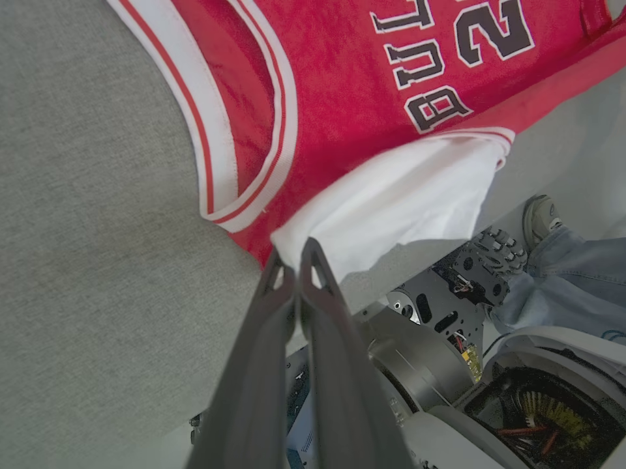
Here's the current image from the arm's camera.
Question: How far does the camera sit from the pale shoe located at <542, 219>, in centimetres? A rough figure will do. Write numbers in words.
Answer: Eighty-eight centimetres.

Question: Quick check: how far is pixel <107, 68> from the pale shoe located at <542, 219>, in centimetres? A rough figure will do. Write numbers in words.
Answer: One hundred four centimetres.

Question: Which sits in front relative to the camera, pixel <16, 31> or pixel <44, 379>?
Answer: Pixel <16, 31>.

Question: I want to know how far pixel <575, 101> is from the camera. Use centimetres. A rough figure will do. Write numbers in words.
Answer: Thirty centimetres.

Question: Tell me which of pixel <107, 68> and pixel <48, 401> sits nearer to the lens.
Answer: Pixel <107, 68>.

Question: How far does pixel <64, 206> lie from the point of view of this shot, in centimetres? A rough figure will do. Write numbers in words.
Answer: Fifteen centimetres.

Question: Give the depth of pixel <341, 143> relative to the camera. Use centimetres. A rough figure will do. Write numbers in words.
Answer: Twenty-one centimetres.

